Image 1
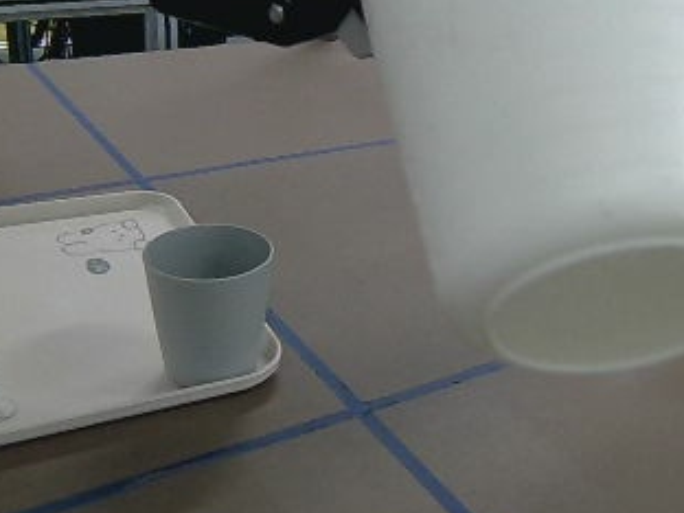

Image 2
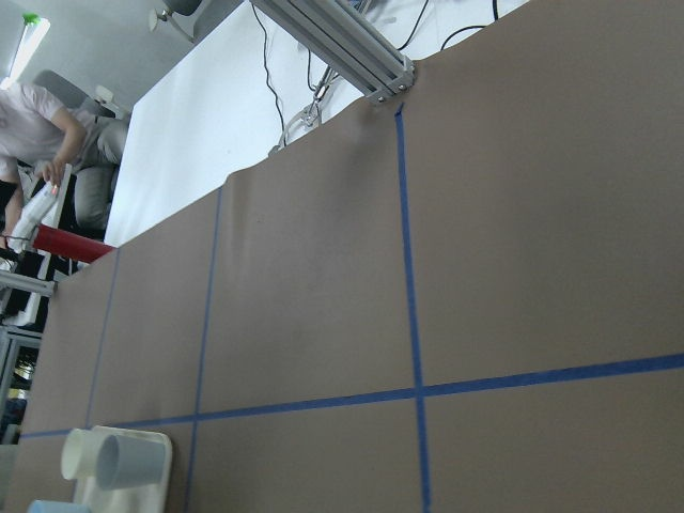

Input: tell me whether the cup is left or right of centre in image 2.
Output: left
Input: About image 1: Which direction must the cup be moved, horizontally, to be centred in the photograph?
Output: right
